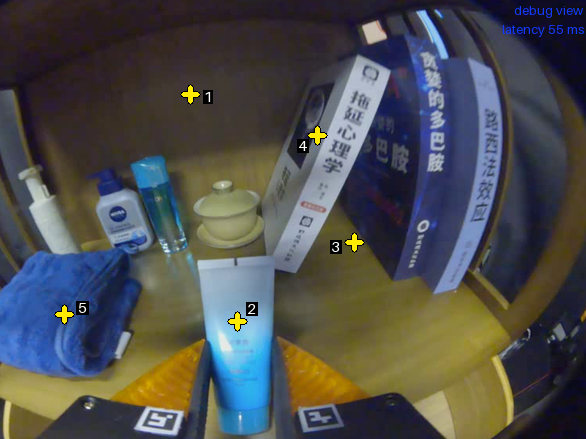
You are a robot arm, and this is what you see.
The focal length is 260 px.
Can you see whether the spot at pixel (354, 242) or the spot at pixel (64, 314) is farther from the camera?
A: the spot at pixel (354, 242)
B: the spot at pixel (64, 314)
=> A: the spot at pixel (354, 242)
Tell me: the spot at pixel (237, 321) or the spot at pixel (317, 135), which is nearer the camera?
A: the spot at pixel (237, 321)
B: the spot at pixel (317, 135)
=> A: the spot at pixel (237, 321)
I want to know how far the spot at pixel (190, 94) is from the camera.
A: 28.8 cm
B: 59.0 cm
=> A: 28.8 cm
